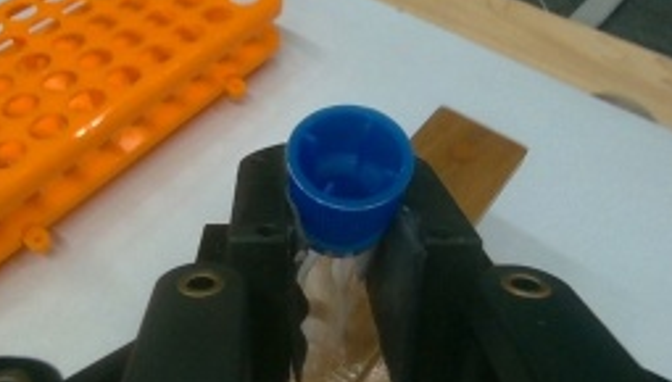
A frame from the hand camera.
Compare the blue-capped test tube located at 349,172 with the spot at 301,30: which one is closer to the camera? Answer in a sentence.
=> Between the blue-capped test tube located at 349,172 and the spot at 301,30, the one that comes first in depth is the blue-capped test tube located at 349,172.
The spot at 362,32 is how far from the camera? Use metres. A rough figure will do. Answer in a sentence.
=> Measured from the camera, the spot at 362,32 is 0.38 metres away.
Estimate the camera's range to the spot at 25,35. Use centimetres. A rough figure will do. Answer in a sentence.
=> The camera is separated from the spot at 25,35 by 29 centimetres.
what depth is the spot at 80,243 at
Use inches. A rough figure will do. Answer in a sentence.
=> The distance from the camera to the spot at 80,243 is 11 inches.
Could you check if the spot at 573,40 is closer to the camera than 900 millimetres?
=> yes
